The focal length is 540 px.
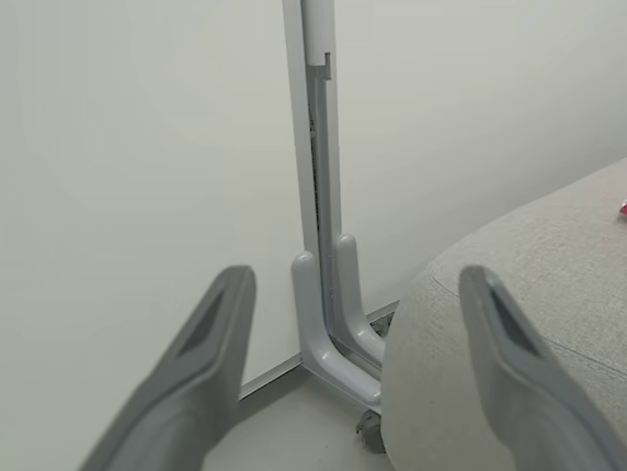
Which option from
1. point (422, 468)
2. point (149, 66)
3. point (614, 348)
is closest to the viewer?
point (614, 348)

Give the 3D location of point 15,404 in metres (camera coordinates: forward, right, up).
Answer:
(0.575, -0.302, -0.173)

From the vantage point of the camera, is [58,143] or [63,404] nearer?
[58,143]

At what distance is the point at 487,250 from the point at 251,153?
31.3cm

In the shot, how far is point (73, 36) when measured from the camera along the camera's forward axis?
513 mm

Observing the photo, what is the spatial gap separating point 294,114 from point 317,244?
0.191 m

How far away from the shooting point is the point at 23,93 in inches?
19.78

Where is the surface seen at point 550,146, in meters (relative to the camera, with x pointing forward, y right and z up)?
(1.097, 0.508, 0.190)

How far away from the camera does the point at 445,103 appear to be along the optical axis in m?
0.852

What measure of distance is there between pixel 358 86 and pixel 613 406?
1.739 ft

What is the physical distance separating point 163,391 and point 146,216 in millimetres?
550

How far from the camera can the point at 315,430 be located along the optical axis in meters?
0.773

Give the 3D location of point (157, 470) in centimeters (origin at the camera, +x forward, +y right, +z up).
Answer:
(6.9, -1.9, -2.9)

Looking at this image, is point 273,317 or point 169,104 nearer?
point 169,104

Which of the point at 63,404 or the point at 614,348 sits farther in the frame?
the point at 63,404

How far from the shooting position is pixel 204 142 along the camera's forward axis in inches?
24.44

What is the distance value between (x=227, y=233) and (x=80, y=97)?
0.730 ft

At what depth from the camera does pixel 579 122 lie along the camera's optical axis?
44.75 inches

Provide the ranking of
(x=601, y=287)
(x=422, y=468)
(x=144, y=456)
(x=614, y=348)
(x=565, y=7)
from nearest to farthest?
(x=144, y=456)
(x=614, y=348)
(x=601, y=287)
(x=422, y=468)
(x=565, y=7)

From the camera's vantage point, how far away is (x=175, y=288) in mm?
650

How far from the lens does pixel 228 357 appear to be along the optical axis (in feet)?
0.289

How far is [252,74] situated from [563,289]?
1.370 feet

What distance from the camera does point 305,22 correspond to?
2.181ft
